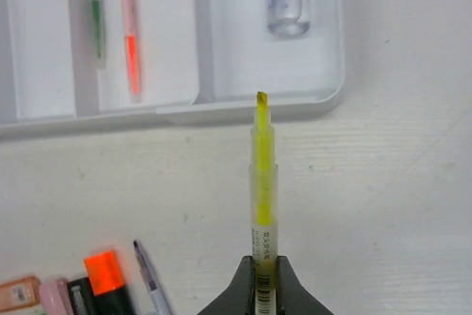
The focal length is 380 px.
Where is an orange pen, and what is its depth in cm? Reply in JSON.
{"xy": [131, 22], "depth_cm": 30.3}
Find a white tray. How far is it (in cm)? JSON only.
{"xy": [30, 81], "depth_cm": 32.4}
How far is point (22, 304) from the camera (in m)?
0.328
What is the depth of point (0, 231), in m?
0.342
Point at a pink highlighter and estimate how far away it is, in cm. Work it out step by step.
Location: (54, 291)
Edges: (44, 307), (68, 302)
Span in pixels = √((68 − 44)² + (307 − 302)²) = 25 px
Real span ≈ 2.2 cm
Distance from the camera = focal length × real span / span in pixels = 380 × 2.2 / 25 = 33.4 cm
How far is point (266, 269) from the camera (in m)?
0.137
